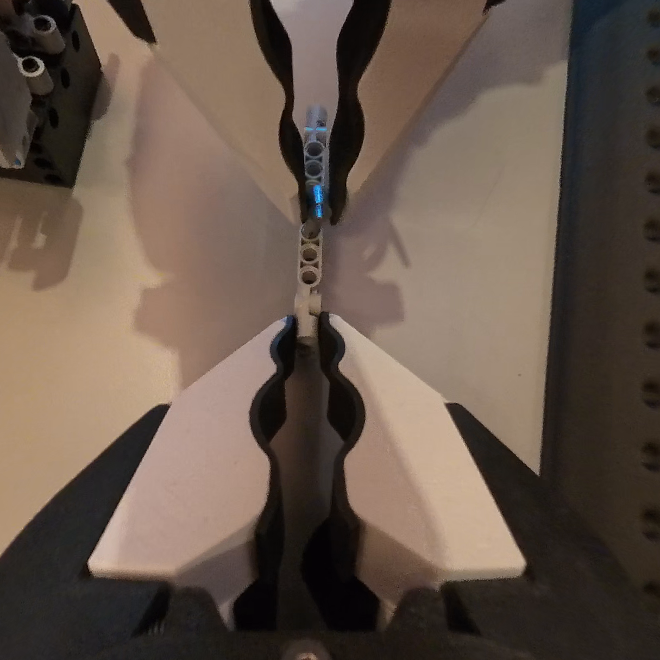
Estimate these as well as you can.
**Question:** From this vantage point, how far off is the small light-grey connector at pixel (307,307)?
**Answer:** Approx. 136 millimeters

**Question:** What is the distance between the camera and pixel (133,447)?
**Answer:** Approx. 80 millimeters

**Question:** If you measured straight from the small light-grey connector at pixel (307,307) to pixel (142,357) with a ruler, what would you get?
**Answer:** Approx. 61 millimeters

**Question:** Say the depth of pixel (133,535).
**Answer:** Approx. 64 millimeters

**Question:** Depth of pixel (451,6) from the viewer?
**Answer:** Approx. 84 millimeters

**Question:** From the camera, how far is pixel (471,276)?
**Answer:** Approx. 180 millimeters

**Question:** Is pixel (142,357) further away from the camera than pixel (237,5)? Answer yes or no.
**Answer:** Yes

